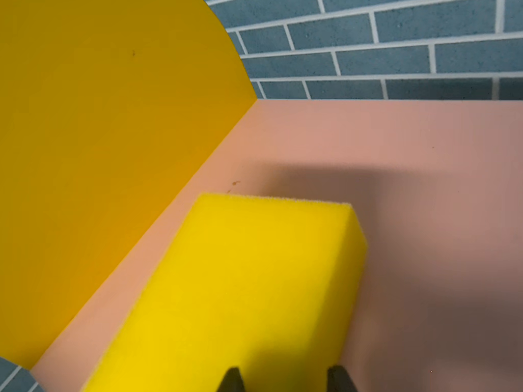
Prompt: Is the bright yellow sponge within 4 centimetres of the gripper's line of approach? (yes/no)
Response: yes

